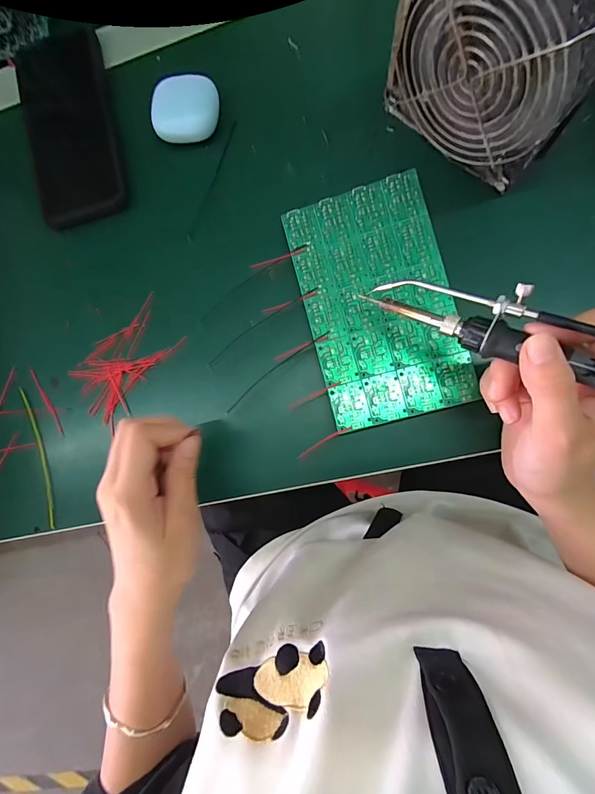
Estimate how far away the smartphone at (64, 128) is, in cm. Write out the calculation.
Edges: (53, 35), (89, 222)
True size across the line of sight ≈ 16.7 cm
Apparent size = √((89 − 53)² + (222 − 35)²) = 190 px
Focal length ≈ 370 px
Distance = focal length × true size / apparent size = 370 × 16.7 / 190 = 32.5 cm
